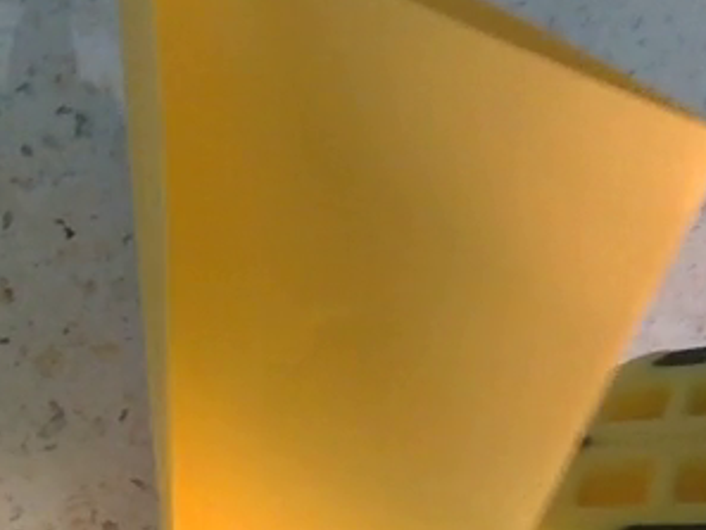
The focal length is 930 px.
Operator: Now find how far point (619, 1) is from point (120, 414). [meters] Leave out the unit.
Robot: 0.172
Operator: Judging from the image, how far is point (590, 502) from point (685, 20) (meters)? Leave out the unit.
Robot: 0.194
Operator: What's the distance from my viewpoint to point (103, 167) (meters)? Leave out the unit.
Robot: 0.142
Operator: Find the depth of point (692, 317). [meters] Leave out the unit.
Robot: 0.280
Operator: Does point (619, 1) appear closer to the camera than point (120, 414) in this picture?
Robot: Nope
